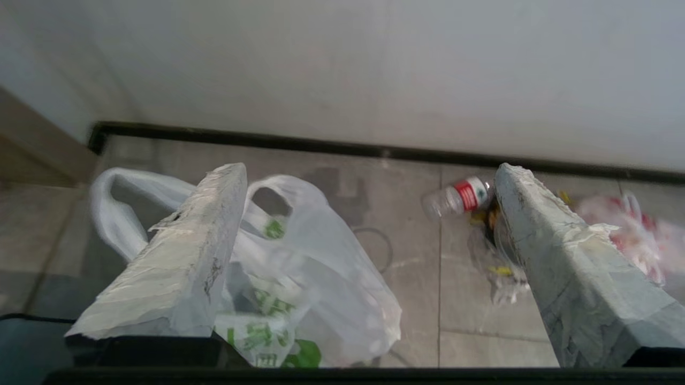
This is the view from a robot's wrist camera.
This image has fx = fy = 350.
Locate any trash bag and estimate the distance from the camera (cm).
Answer: x=299, y=278, 44.9 cm
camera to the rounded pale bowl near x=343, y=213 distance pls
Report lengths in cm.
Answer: not found
How far back from the lens is the point at x=565, y=79, in cm?
Answer: 53.3
Measure how far the point at x=245, y=144 and the point at x=360, y=199 are from each other. Report lengths in cm.
Answer: 30.0
